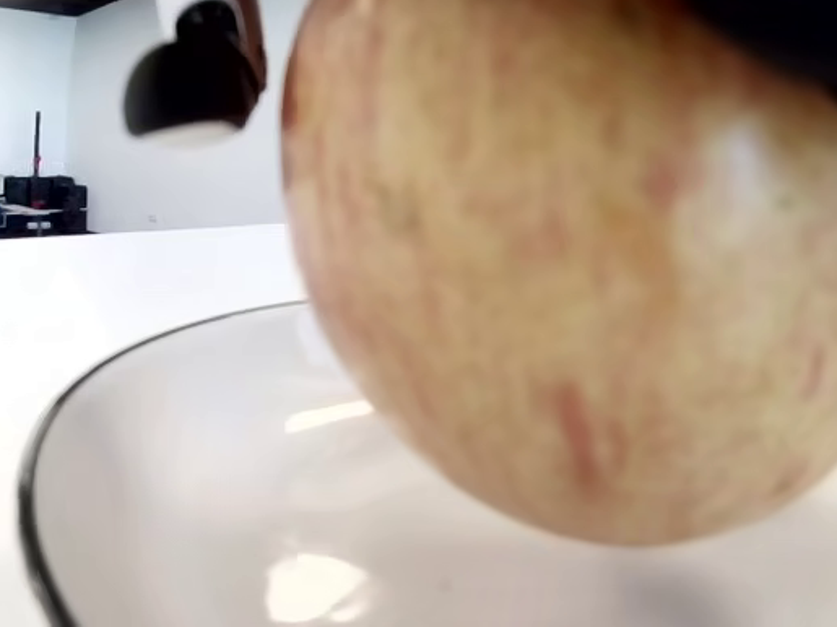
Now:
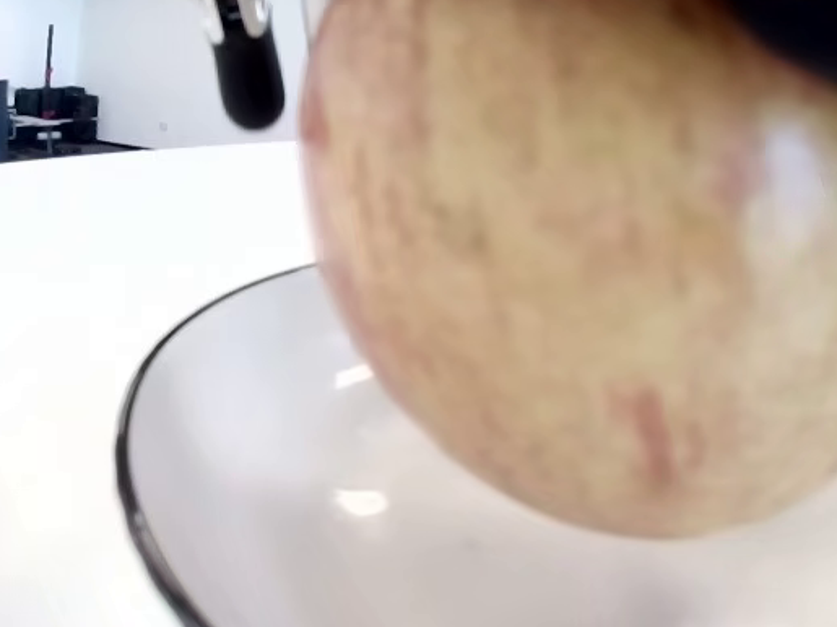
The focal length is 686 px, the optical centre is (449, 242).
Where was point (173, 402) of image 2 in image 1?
[112, 423]
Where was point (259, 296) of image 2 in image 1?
[217, 330]
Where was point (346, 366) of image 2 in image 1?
[314, 407]
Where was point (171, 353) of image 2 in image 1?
[114, 375]
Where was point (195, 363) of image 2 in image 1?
[142, 389]
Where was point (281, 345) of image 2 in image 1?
[241, 381]
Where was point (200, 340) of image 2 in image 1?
[149, 367]
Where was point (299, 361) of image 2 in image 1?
[261, 399]
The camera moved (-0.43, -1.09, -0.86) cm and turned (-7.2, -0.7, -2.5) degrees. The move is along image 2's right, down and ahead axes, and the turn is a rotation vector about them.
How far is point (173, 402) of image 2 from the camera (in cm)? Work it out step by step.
In image 1: (112, 423)
Lens distortion: too large to triangulate
Depth by eye ≈ 8.9 cm
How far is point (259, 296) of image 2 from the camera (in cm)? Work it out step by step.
In image 1: (217, 330)
Lens distortion: too large to triangulate
Depth by eye ≈ 12.6 cm
